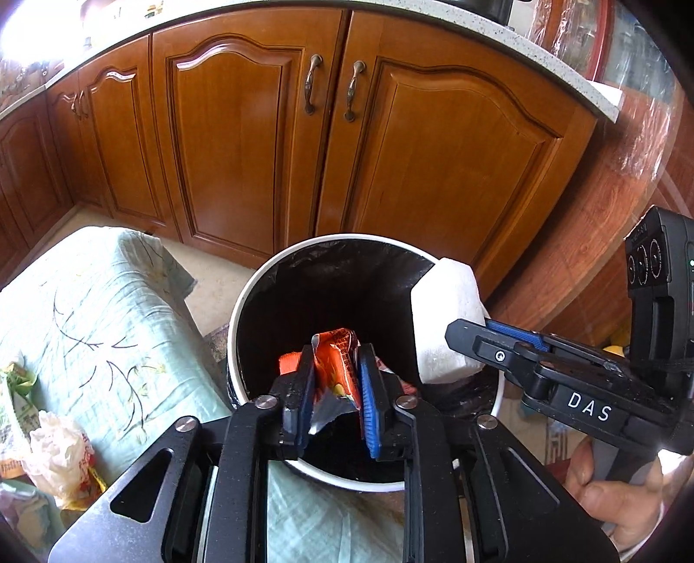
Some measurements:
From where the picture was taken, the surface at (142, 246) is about 25.9 cm away.
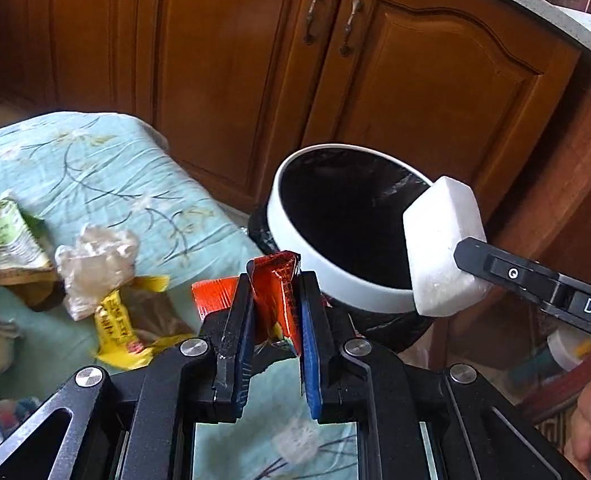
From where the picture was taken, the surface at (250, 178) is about 82.1 cm away.
